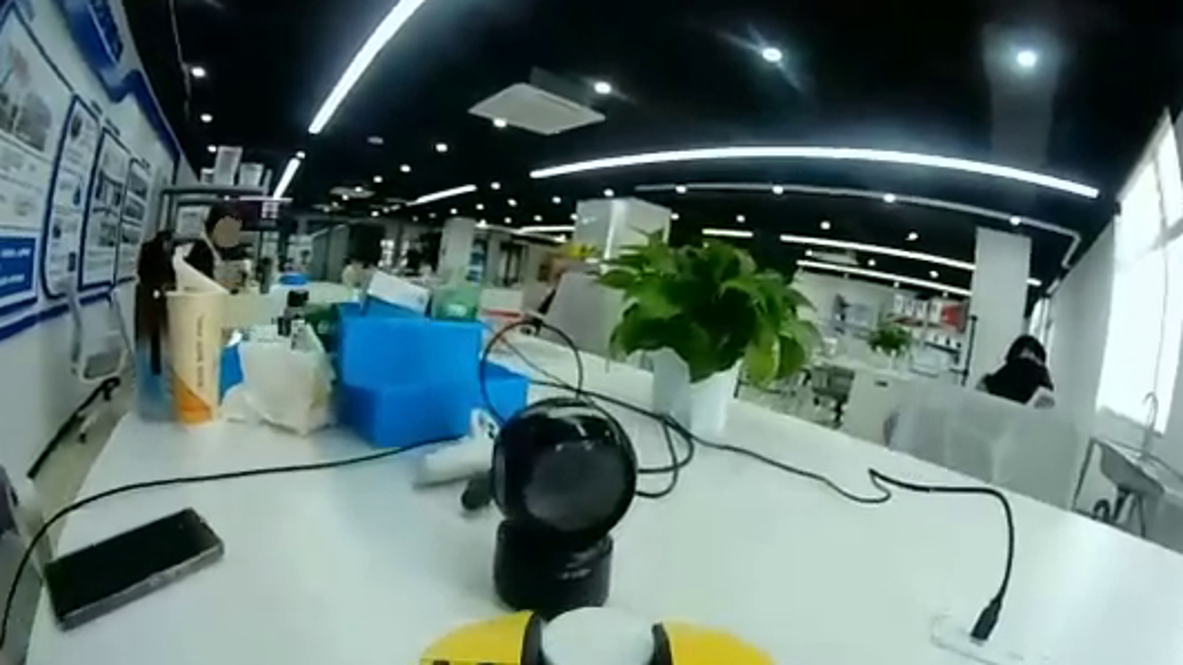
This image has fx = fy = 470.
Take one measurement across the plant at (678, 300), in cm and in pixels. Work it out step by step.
Actual size: about 34.1 cm
Edges: (607, 271), (809, 353)
Apparent size = sqrt((809 - 607)^2 + (353 - 271)^2) = 218 px
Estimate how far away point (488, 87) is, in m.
3.527
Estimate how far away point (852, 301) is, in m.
4.435
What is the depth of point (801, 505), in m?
0.510
